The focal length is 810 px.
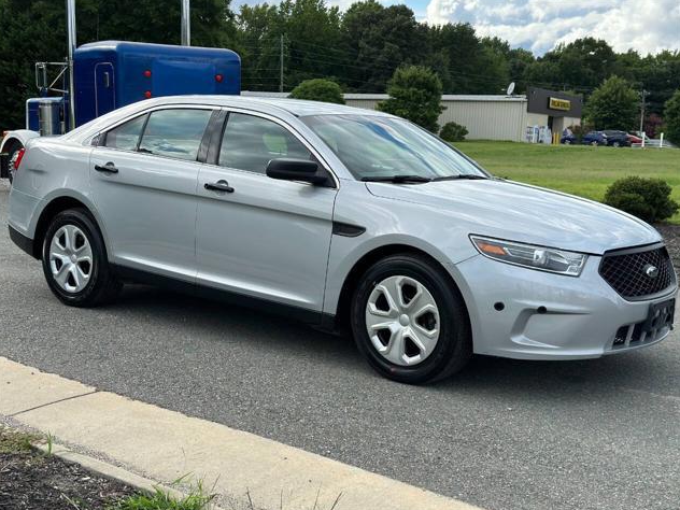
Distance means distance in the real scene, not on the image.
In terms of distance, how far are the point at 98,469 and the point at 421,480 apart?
1385 millimetres

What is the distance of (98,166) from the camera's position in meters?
6.19

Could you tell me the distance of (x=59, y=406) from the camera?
423 cm

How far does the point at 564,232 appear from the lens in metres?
4.57

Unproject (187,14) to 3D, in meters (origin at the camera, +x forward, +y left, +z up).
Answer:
(15.29, 2.88, 4.55)

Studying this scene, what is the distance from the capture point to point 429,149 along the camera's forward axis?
5969 millimetres

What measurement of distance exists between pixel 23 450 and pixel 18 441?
10 centimetres

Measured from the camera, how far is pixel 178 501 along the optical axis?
3.00 meters

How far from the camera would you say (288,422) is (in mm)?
4254

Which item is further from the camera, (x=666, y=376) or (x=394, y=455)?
(x=666, y=376)

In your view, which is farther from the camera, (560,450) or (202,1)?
(202,1)

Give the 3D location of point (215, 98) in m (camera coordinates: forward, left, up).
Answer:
(6.00, 0.92, 1.16)

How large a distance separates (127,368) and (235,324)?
1.31 m

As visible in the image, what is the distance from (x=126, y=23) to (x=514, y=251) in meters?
28.2

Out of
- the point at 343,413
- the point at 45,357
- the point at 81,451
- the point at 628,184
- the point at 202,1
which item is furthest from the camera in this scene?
the point at 202,1

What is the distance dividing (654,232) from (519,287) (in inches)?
51.3

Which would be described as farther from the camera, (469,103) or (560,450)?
(469,103)

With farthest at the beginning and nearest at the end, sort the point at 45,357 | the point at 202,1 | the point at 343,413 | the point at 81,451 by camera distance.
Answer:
the point at 202,1 → the point at 45,357 → the point at 343,413 → the point at 81,451

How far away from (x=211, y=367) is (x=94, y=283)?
164cm

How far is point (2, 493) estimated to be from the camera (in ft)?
10.1

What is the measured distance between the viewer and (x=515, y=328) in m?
4.49

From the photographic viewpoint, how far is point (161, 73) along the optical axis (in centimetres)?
1252

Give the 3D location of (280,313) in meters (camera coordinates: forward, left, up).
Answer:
(5.31, 0.39, -0.39)
